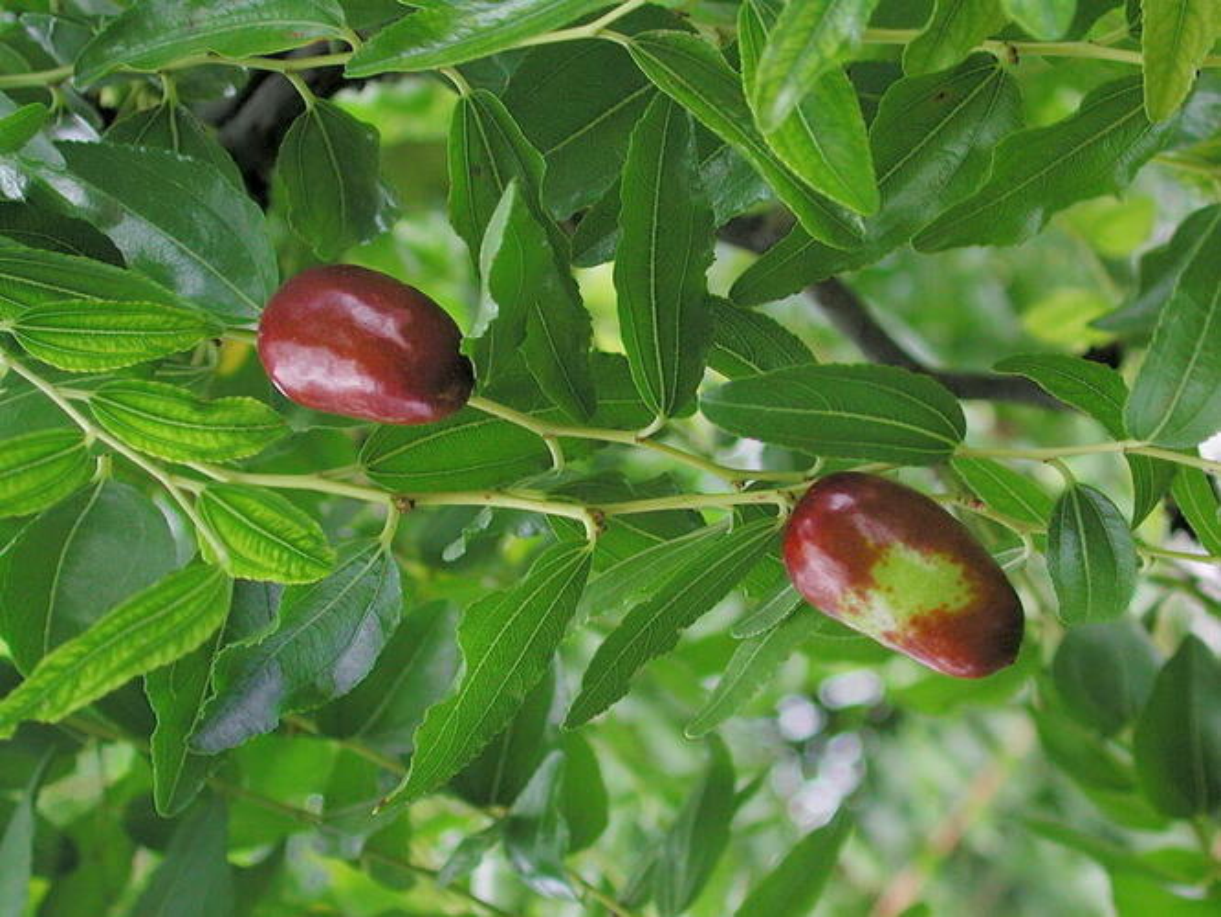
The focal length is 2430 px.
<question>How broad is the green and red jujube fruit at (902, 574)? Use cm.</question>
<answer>1.6 cm</answer>
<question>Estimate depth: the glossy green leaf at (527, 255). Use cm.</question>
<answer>26.2 cm</answer>
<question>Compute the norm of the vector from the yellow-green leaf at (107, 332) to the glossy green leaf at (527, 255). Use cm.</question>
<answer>4.9 cm</answer>
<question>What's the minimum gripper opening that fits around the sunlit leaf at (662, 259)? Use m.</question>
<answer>0.011 m</answer>
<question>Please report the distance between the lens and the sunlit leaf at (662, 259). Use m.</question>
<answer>0.277 m</answer>
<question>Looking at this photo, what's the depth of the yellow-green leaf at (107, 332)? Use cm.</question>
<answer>27.1 cm</answer>
